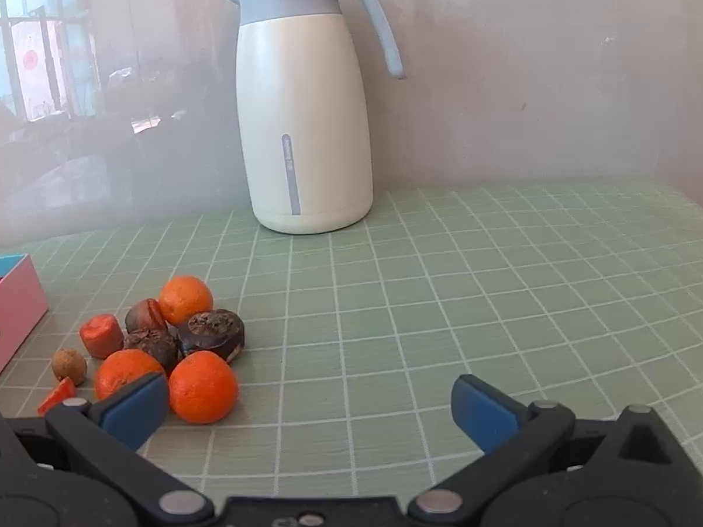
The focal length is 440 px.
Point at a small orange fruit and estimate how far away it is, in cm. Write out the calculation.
Position in the image: (203, 385)
Edge pixels: (177, 364), (227, 414)
Size in the image = √((227 − 177)² + (414 − 364)²) = 71 px
Physical size ≈ 3.8 cm
Distance = focal length × physical size / size in the image = 440 × 3.8 / 71 = 23.5 cm
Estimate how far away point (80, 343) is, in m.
0.31
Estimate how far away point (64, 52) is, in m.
0.45
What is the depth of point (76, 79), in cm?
47.0
